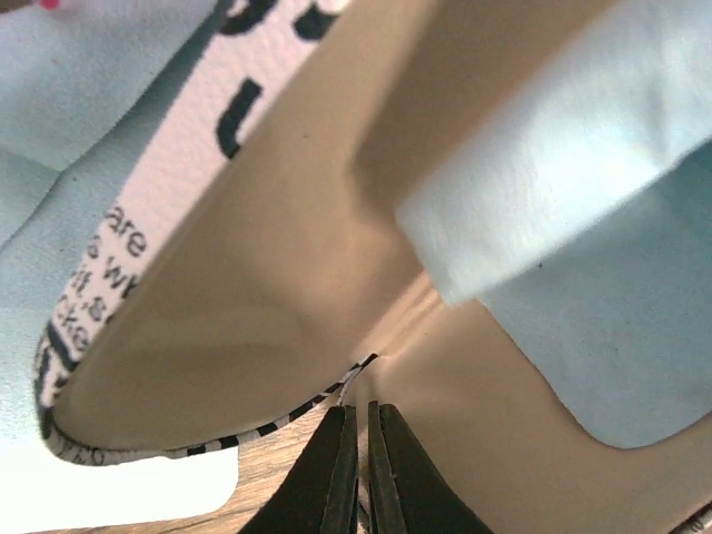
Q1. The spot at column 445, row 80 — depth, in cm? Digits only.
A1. 8.2

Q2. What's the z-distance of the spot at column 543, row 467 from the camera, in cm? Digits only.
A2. 12.3

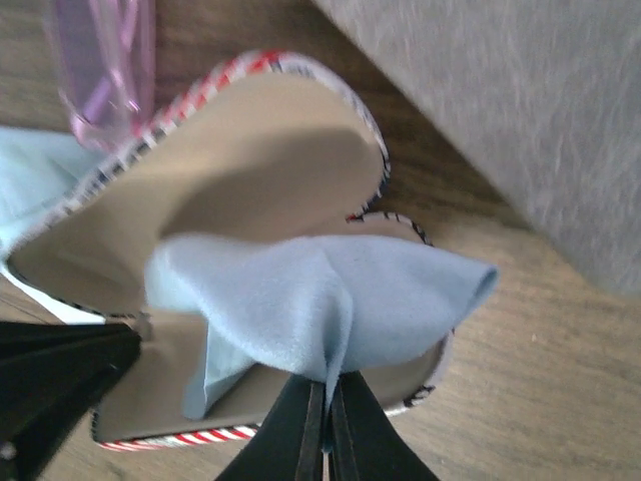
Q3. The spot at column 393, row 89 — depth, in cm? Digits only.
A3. 12.5

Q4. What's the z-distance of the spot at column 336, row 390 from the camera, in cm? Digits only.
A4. 7.7

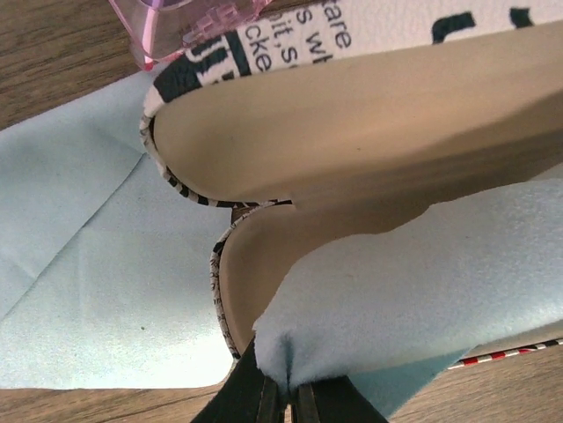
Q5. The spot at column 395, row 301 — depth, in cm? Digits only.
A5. 7.1

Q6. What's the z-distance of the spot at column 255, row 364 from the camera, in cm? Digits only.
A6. 6.7

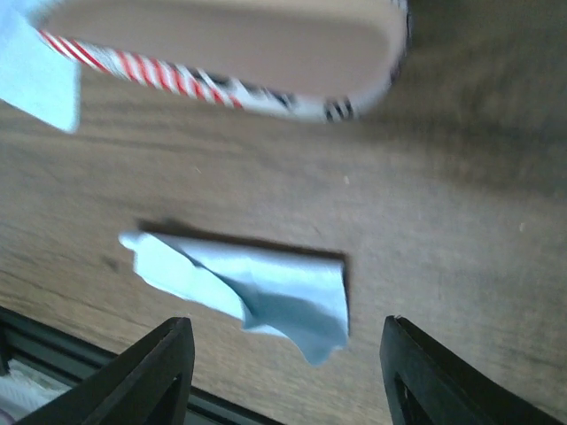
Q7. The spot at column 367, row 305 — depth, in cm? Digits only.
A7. 17.5

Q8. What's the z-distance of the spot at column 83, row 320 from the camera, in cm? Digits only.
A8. 29.3

